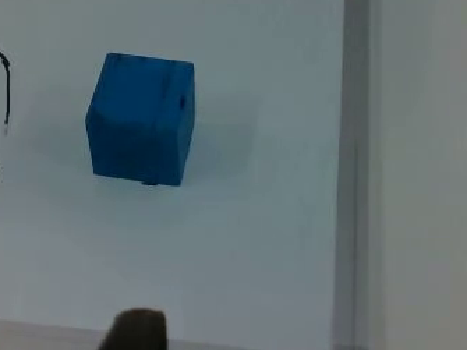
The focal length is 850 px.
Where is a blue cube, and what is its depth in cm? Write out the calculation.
Location: (142, 116)
Edges: (132, 180), (148, 57)
Size in the image = √((148 − 132)² + (180 − 57)²) = 124 px
Actual size ≈ 6.8 cm
Distance = focal length × actual size ÷ size in the image = 850 × 6.8 ÷ 124 = 46.6 cm
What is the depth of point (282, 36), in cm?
54.3
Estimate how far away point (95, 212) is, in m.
0.455
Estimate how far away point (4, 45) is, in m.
0.539
